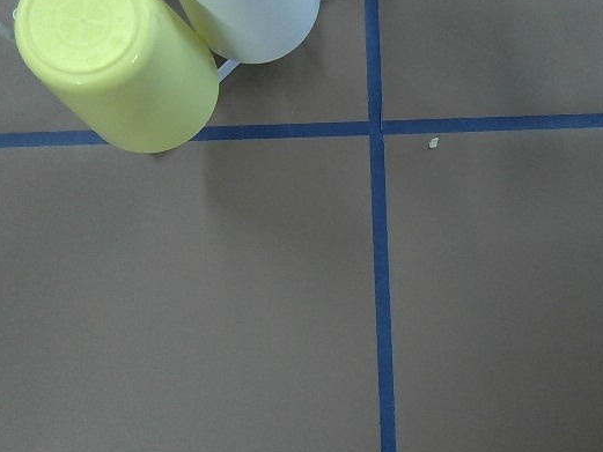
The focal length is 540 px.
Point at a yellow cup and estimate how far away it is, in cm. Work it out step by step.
Pixel: (98, 37)
Endpoints: (67, 104), (166, 4)
Size in the image = √((166 - 67)² + (104 - 4)²) = 141 px
Real size ≈ 5.9 cm
Depth = focal length · real size / size in the image = 540 · 5.9 / 141 = 22.6 cm
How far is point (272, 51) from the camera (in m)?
0.285
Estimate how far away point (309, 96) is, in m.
0.369
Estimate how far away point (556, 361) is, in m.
0.353
